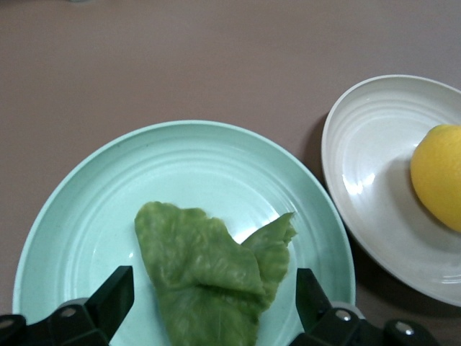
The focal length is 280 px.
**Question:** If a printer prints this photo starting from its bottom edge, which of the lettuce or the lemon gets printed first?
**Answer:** the lettuce

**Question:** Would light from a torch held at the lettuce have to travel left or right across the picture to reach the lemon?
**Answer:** right

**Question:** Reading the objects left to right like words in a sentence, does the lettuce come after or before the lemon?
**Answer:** before

